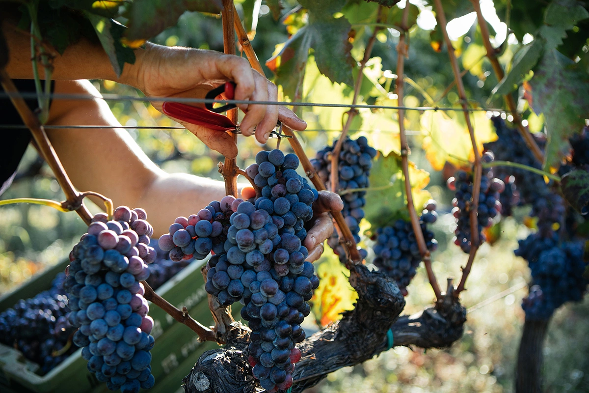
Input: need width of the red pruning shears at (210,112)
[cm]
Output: Roughly 4 cm
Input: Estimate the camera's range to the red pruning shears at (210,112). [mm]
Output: Roughly 603 mm
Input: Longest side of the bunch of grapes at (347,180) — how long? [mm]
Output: Roughly 183 mm
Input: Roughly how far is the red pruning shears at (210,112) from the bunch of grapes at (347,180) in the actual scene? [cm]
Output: Roughly 30 cm
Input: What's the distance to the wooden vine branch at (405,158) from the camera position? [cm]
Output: Roughly 88 cm
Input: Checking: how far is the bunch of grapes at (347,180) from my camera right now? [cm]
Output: Roughly 84 cm
